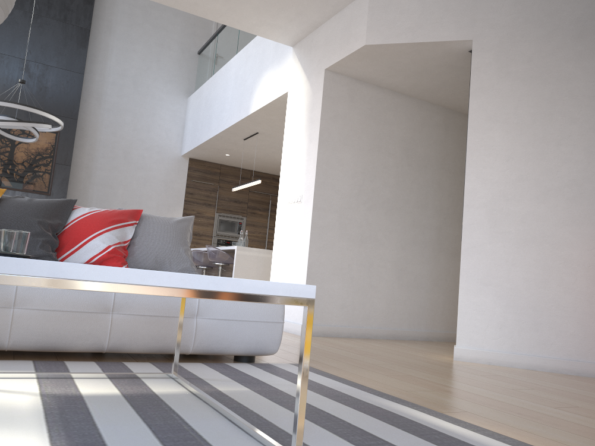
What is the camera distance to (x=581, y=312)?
371 centimetres

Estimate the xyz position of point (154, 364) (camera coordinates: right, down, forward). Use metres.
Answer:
(-0.68, 0.67, 2.48)

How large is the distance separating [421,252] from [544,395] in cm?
280

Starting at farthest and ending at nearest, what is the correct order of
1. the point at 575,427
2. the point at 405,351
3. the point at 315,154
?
the point at 315,154 → the point at 405,351 → the point at 575,427

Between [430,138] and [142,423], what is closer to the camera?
[142,423]

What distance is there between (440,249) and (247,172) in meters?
5.04

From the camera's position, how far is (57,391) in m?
1.79

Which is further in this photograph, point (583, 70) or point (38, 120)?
point (38, 120)

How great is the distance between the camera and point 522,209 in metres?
3.91

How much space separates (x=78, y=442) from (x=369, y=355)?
8.76 feet

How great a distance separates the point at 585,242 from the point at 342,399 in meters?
2.58

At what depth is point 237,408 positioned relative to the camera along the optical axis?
1.78 meters

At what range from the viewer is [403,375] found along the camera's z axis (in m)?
2.95

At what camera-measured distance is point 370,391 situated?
231 cm

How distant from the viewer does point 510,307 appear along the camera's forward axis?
151 inches

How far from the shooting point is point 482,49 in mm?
4159

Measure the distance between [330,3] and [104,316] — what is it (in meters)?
3.57

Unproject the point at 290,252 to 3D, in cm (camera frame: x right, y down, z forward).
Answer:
(-6, 28, 511)

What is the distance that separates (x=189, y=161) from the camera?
928 cm

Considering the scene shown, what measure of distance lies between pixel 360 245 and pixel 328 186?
0.66 m

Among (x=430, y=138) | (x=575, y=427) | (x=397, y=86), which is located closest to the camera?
(x=575, y=427)

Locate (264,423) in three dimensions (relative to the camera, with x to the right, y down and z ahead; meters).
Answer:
(-0.10, 0.62, 1.62)

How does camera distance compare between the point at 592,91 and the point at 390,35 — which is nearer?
the point at 592,91
